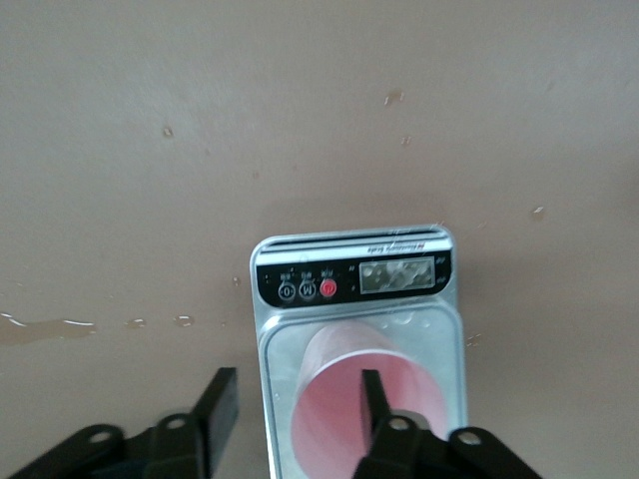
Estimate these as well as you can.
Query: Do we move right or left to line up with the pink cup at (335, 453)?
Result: Right
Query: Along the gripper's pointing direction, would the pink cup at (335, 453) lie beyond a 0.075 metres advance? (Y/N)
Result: N
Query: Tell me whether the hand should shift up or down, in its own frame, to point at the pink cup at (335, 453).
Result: Down
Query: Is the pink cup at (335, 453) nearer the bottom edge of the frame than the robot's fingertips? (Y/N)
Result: Y
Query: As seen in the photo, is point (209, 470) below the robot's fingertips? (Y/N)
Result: Y
